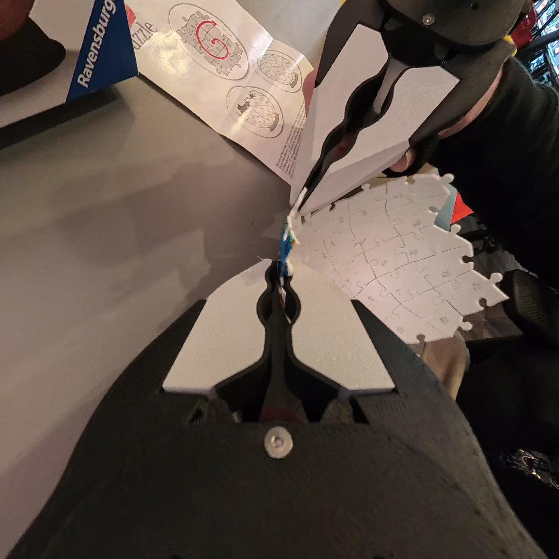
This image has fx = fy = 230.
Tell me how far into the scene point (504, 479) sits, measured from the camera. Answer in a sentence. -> The camera sees point (504, 479) at a depth of 19.6 cm.
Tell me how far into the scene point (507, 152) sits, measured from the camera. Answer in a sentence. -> The camera sees point (507, 152) at a depth of 21.3 cm.
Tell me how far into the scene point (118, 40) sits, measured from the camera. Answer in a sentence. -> The camera sees point (118, 40) at a depth of 12.0 cm.
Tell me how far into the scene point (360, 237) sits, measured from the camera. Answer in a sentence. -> The camera sees point (360, 237) at a depth of 16.8 cm.
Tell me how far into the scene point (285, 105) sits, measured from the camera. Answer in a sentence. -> The camera sees point (285, 105) at a depth of 21.7 cm.
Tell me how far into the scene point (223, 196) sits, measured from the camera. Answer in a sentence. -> The camera sees point (223, 196) at a depth of 16.6 cm.
